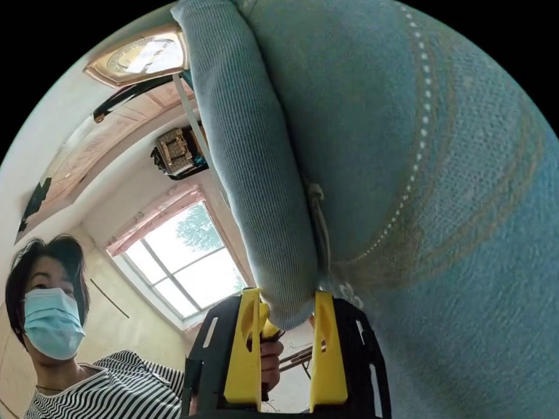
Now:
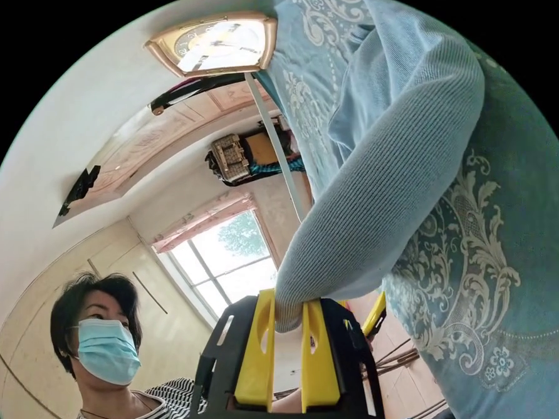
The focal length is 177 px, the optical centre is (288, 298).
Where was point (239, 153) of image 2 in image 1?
[183, 146]
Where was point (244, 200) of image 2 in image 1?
[192, 193]
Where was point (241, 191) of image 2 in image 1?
[189, 183]
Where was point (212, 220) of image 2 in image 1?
[162, 216]
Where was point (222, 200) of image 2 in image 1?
[171, 195]
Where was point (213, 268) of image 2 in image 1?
[169, 265]
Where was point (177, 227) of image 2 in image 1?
[129, 227]
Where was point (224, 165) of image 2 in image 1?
[168, 160]
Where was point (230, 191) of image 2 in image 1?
[178, 184]
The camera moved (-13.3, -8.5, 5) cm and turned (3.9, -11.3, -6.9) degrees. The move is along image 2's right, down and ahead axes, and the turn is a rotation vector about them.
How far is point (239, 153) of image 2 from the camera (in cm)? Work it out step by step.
In image 1: (183, 146)
Lens distortion: too large to triangulate
Depth ≈ 223.5 cm
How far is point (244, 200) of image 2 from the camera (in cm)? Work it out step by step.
In image 1: (192, 193)
Lens distortion: too large to triangulate
Depth ≈ 371.5 cm
